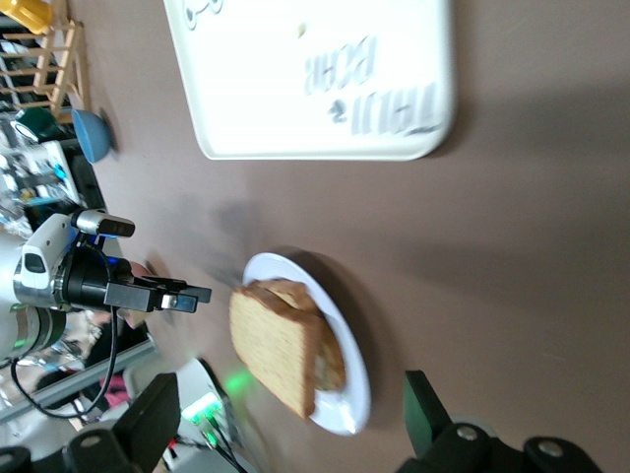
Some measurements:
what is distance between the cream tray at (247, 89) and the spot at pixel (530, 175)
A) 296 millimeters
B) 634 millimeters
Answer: A)
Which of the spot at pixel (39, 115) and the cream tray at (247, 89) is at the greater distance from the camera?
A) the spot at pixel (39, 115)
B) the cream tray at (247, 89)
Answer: A)
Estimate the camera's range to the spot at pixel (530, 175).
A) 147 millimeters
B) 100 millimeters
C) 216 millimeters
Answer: C)
